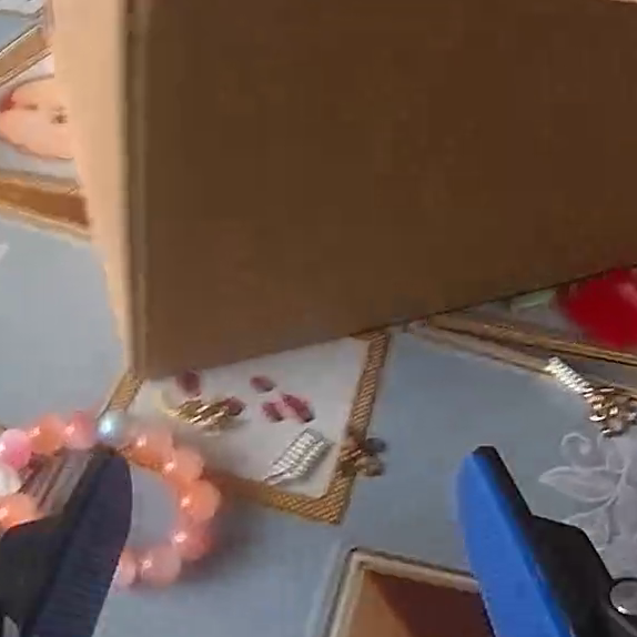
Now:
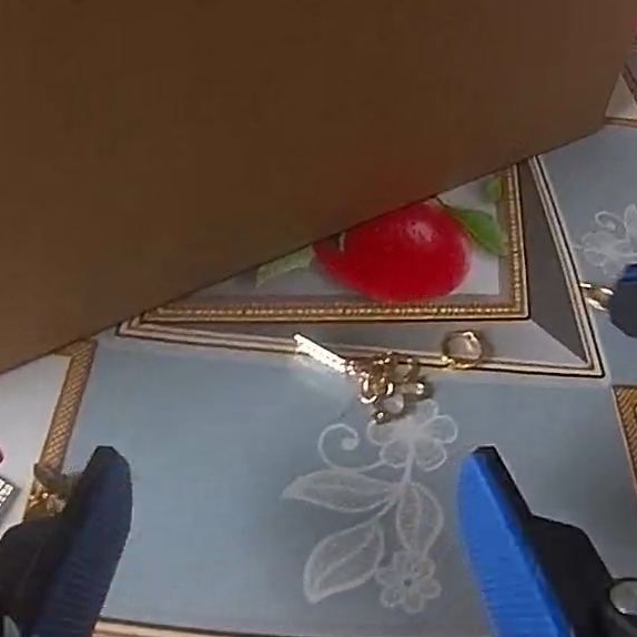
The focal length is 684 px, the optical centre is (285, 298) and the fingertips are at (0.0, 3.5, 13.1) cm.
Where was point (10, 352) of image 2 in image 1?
[316, 329]
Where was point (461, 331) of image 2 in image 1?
out of view
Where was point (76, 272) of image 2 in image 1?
[376, 274]
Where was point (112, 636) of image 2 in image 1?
[409, 574]
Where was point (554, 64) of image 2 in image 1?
out of view
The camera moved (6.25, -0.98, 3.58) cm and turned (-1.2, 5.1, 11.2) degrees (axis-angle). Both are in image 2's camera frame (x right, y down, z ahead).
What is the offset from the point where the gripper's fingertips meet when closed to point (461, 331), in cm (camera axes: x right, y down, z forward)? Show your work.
In image 1: out of view, so can't triangulate
Depth by eye: about 18.1 cm
Right of the camera = (x - centre x) * depth / focal length = (461 - 285) * 18.1 / 684 = 4.7 cm
Down from the camera = (y - centre y) * depth / focal length = (331 - 298) * 18.1 / 684 = 0.9 cm
Offset = (right, down, depth) - fingertips = (4.7, 0.9, 18.1) - (0.0, 3.5, 13.1) = (4.7, -2.6, 5.0) cm
Would closing now pinch that exact spot? no
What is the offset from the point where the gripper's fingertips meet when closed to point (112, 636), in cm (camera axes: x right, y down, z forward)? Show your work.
In image 1: (409, 574)
Lens distortion: too large to triangulate
Depth by eye: about 12.0 cm
Right of the camera: about -3.4 cm
Down from the camera: about 6.7 cm
Offset = (right, down, depth) - fingertips = (-3.4, 6.7, 12.0) - (0.0, 3.5, 13.1) = (-3.4, 3.2, -1.1) cm
Would closing now pinch that exact spot? no
